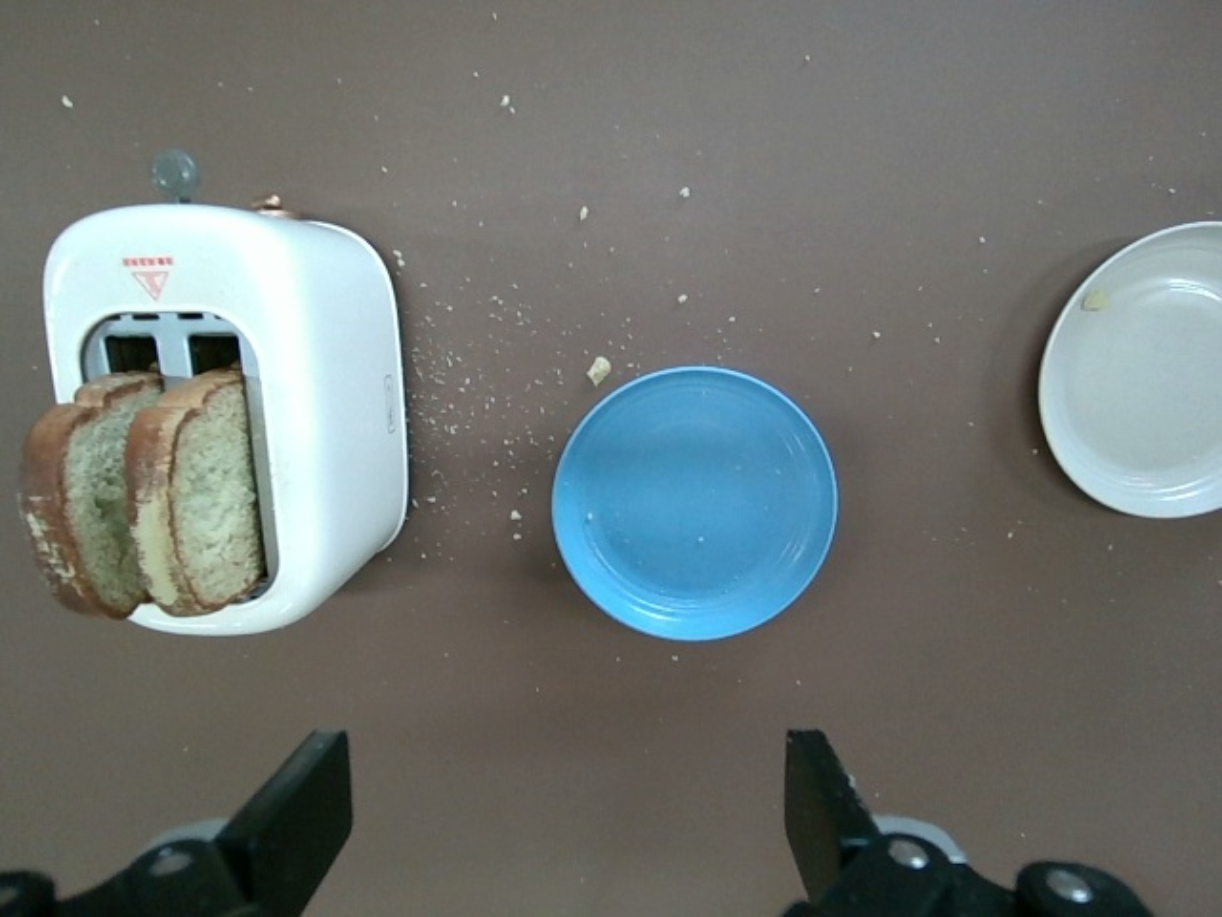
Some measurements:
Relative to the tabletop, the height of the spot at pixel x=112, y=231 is 160 millimetres.
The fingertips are 374 millimetres off the tabletop.
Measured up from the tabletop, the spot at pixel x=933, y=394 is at 0 millimetres.
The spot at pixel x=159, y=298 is 161 millimetres above the tabletop.
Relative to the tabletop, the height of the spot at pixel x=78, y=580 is 226 millimetres.
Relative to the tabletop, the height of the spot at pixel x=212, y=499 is 191 millimetres.
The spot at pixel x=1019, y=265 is 0 millimetres above the tabletop.
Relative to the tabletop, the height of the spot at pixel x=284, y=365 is 158 millimetres.
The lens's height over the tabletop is 519 millimetres.
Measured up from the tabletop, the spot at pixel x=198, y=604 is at 215 millimetres.
